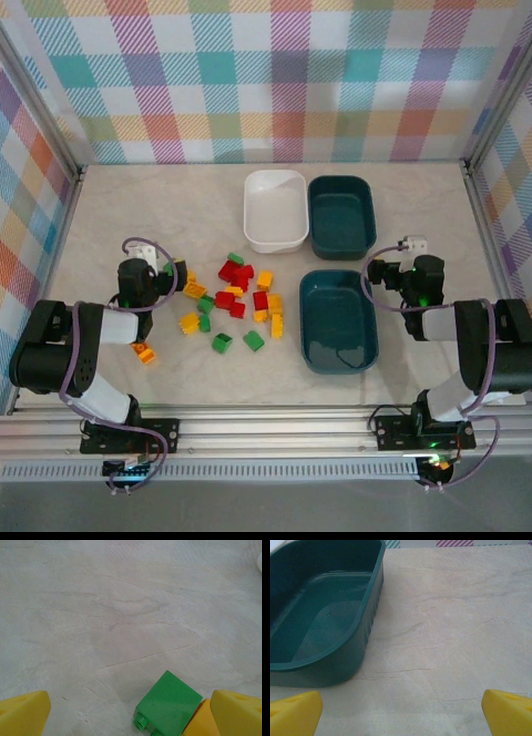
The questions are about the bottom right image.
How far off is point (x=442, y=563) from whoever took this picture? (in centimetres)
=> 31.7 cm.
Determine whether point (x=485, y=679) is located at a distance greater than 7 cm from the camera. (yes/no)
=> Yes.
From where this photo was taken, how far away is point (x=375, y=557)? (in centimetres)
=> 26.2 cm.
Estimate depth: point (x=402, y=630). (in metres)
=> 0.211 m.
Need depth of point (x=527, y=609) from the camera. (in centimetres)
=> 22.3 cm.
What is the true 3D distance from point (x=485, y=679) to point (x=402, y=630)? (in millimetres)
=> 109 mm.
